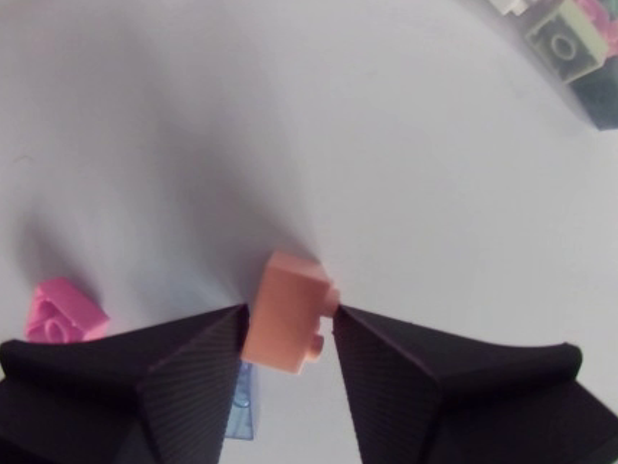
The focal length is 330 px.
- depth from camera for the point at (329, 147)
Use cm.
- About 11.9 centimetres.
- depth from camera for the point at (78, 332)
Use cm.
- About 10.4 centimetres.
- depth from camera for the point at (179, 127)
Use cm.
- About 11.8 centimetres.
- depth from camera for the point at (461, 314)
Use cm.
- About 12.5 centimetres.
